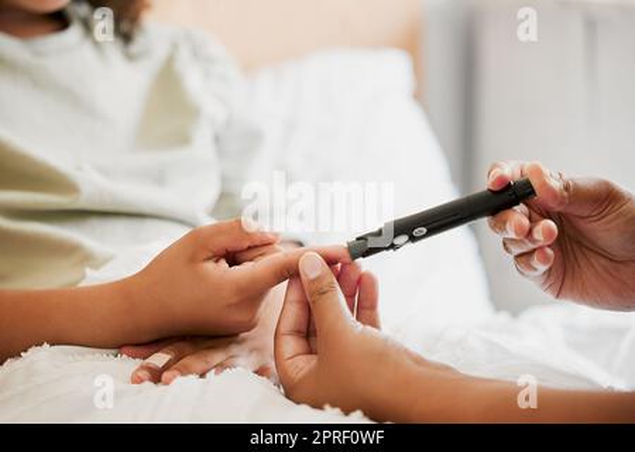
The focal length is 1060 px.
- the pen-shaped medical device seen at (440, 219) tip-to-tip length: 11.2 cm.
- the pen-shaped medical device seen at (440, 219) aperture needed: 1.4 cm.
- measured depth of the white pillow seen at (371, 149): 99.9 cm.
